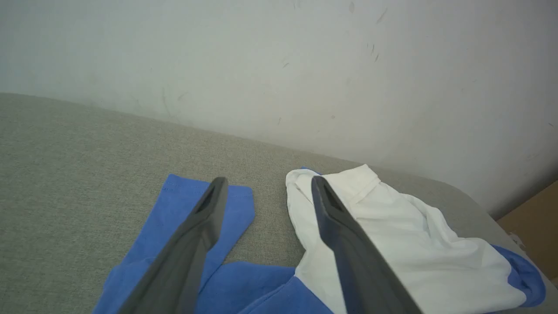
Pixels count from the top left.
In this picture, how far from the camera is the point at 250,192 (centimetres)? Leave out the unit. 27.6
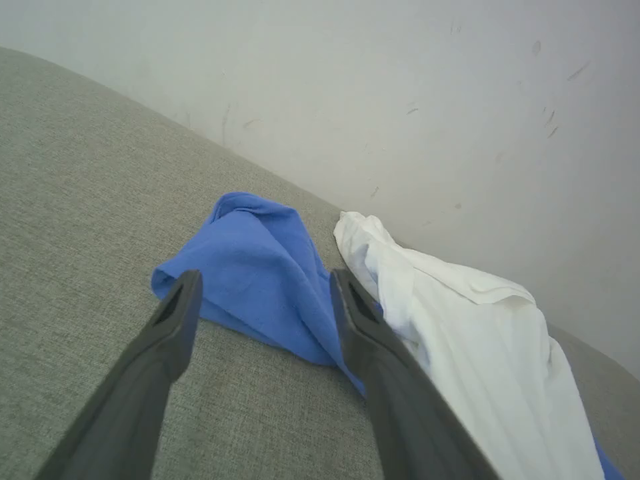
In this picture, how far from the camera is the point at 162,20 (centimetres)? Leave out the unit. 41.8
